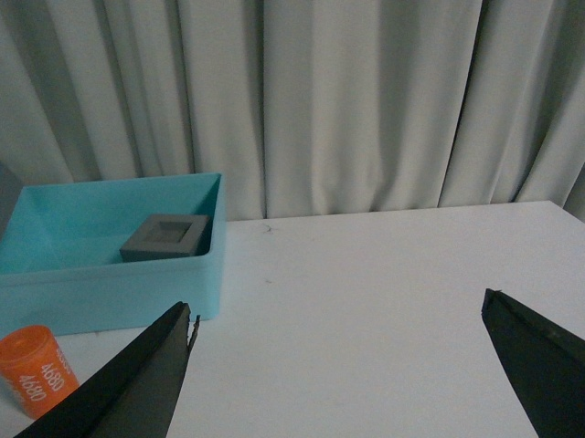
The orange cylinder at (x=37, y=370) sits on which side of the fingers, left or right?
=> left
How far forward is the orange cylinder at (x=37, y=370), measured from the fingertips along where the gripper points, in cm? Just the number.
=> 13.2
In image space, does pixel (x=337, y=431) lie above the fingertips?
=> no
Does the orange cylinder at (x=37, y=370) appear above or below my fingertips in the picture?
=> below
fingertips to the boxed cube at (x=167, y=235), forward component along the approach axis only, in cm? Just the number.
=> 33.2
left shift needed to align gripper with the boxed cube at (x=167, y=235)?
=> yes
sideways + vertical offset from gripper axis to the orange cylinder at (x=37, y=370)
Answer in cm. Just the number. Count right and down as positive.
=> [-23.3, 20.0]
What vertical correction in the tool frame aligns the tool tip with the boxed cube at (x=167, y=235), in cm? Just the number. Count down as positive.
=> 18.6
